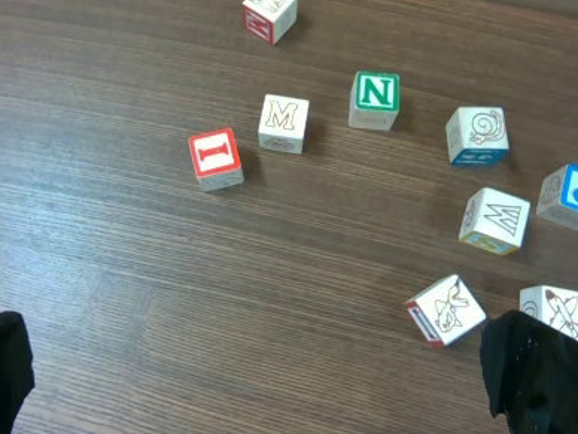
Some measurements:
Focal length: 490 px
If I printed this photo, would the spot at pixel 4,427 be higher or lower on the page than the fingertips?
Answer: In the photo, the spot at pixel 4,427 appears lower than the fingertips.
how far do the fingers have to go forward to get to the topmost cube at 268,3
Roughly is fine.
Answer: About 31 cm, forward only.
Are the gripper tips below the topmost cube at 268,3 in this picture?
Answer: Yes.
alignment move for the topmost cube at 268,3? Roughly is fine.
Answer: Needs 0 cm to the right and 2 cm up to point at the topmost cube at 268,3.
